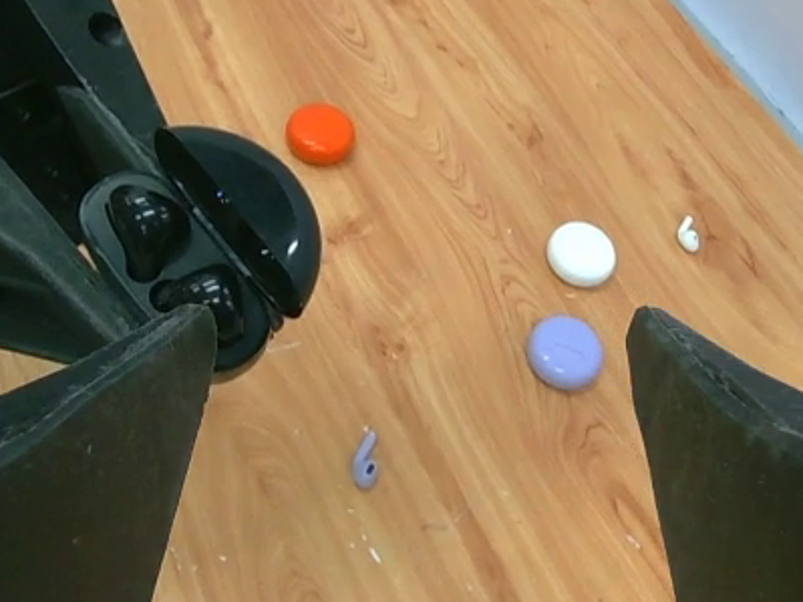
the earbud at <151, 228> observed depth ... 0.157 m
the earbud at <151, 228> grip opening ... 0.014 m
